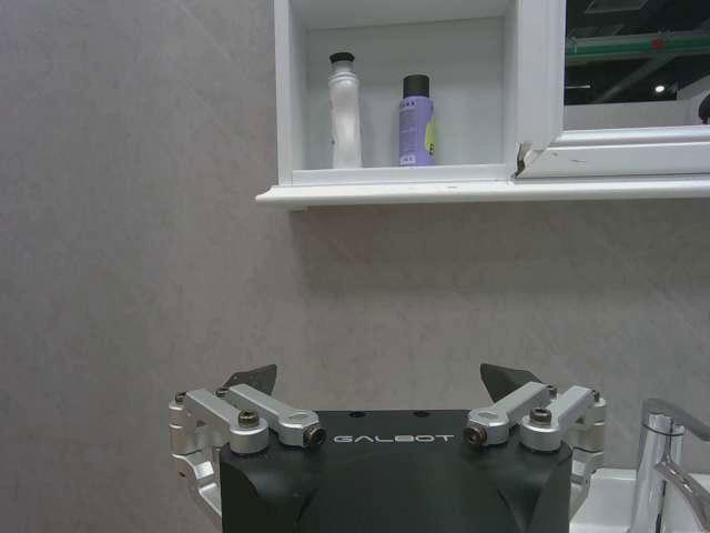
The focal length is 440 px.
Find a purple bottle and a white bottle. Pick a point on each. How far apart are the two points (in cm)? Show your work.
Purple bottle: at (418, 121), depth ≈ 54.8 cm
White bottle: at (345, 109), depth ≈ 54.4 cm
Offset in the image plane ≈ 9.3 cm
Depth offset = 54.8 − 54.4 = 0.4 cm
Straight-line distance = √(offset in the image plane² + depth offset²) = √(9.3² + 0.4²) = 9.3 cm
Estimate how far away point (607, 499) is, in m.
0.581
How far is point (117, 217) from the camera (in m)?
0.679
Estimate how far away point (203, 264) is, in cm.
66.5
